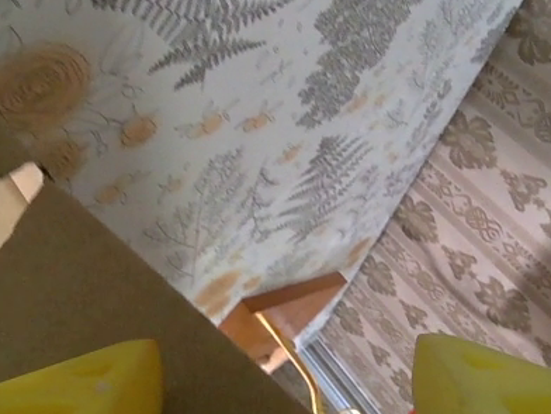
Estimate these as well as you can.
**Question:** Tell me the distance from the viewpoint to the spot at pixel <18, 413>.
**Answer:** 7.4 centimeters

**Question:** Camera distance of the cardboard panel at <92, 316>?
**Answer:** 10.4 centimeters

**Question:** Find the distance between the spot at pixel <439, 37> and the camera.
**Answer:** 37.2 centimeters

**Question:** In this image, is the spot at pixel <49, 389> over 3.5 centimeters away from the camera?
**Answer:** yep

